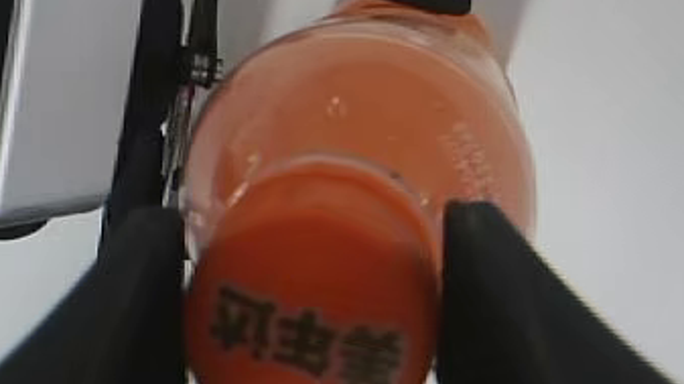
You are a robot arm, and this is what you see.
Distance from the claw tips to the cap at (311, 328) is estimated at 1.1 cm.
